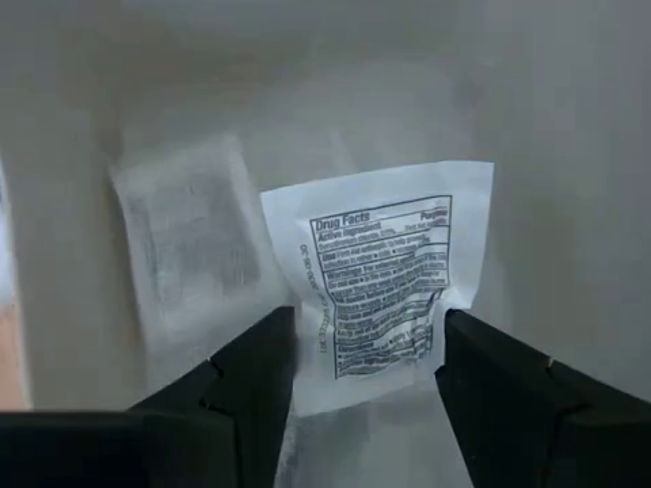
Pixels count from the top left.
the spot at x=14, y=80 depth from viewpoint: 15.7 cm.
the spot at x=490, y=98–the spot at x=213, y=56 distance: 10.6 cm.
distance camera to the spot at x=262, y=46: 16.5 cm.
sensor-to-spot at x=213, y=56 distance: 16.3 cm.
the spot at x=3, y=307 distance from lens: 14.9 cm.
